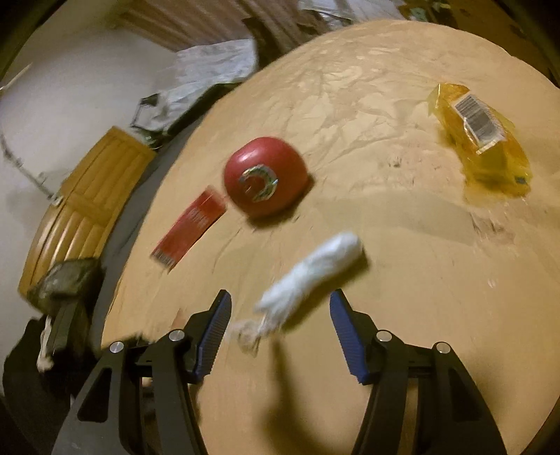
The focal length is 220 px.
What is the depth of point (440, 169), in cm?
13.3
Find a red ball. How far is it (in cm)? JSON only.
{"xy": [265, 176], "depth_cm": 18.4}
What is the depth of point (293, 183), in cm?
19.7
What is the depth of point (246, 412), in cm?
13.2
